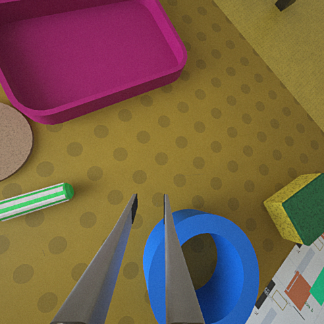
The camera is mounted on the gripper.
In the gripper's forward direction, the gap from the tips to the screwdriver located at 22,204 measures 0.6 cm.
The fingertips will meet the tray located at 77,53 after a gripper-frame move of 9.9 cm left, 15.2 cm up and 10.8 cm forward.
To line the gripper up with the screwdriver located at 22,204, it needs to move 12.2 cm left.
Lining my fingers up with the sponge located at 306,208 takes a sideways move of 19.1 cm right.
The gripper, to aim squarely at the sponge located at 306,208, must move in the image down.
